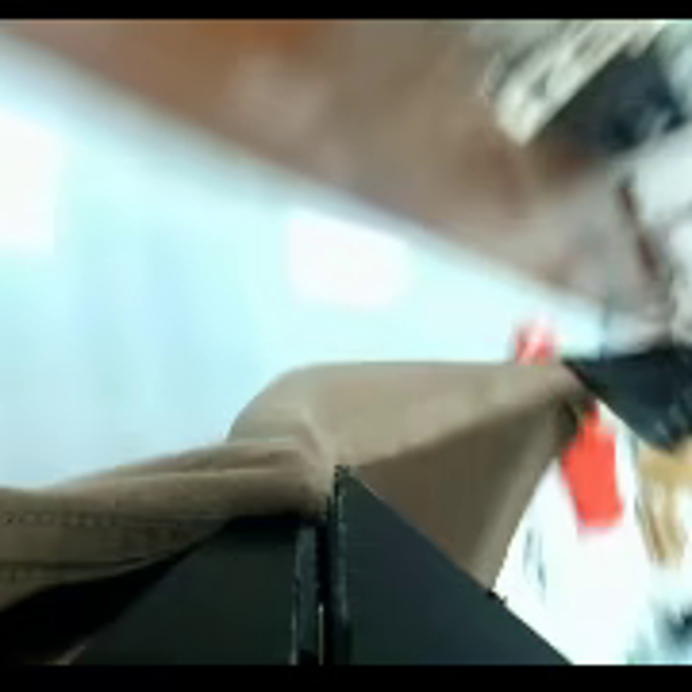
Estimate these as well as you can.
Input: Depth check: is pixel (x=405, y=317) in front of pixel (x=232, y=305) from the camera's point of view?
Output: no
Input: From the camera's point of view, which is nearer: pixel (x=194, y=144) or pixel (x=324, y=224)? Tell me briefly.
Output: Between pixel (x=194, y=144) and pixel (x=324, y=224), the one more in the foreground is pixel (x=194, y=144).
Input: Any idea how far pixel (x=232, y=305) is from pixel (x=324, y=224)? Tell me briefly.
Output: In the real scene, pixel (x=232, y=305) and pixel (x=324, y=224) are separated by 0.210 m, point to point.
